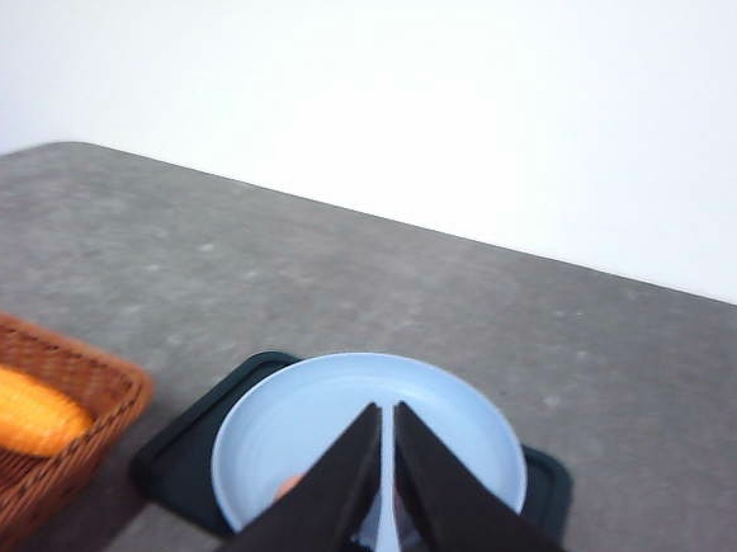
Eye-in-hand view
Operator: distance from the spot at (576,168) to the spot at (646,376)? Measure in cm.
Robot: Around 26.1 cm.
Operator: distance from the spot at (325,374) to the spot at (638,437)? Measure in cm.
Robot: Around 25.1 cm.
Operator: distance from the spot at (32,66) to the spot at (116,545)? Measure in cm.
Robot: Around 84.5 cm.
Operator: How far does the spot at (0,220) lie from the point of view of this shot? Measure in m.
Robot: About 0.684 m from the camera.
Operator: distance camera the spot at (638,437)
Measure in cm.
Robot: It's 44.7 cm away.
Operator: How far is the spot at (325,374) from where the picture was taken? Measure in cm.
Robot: It's about 44.5 cm away.
